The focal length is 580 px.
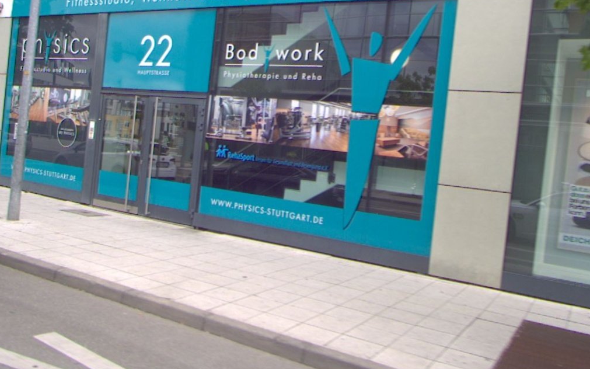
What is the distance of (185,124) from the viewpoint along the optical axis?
13588mm

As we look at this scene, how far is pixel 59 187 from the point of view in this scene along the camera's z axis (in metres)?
11.7

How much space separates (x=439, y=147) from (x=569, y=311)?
2505 millimetres

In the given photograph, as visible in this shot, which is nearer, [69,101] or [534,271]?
[534,271]

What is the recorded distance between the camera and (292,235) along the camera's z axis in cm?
895

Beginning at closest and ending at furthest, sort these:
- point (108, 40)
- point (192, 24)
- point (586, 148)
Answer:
point (586, 148), point (192, 24), point (108, 40)

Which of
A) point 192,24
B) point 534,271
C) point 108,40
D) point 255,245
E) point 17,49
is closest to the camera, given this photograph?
point 534,271

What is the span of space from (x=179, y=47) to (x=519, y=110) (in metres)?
5.83

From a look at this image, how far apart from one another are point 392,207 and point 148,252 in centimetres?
840

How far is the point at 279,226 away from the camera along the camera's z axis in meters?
9.13

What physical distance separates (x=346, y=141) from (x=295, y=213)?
1364 millimetres

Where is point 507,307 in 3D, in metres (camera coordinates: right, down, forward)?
(2.41, 1.34, 6.73)

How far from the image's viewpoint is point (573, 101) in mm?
8278

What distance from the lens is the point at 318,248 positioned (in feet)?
28.9

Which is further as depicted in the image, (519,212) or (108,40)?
(108,40)

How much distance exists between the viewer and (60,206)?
11030mm

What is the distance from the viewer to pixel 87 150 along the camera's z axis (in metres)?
11.3

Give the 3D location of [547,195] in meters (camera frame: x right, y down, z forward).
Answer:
(3.33, 0.13, 7.77)

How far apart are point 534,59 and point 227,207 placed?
5086 mm

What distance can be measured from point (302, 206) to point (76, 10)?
253 inches

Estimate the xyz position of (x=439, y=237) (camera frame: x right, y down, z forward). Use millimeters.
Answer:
(1939, 680, 7893)

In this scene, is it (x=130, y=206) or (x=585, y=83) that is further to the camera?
(x=130, y=206)

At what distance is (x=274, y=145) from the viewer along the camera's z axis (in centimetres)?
916
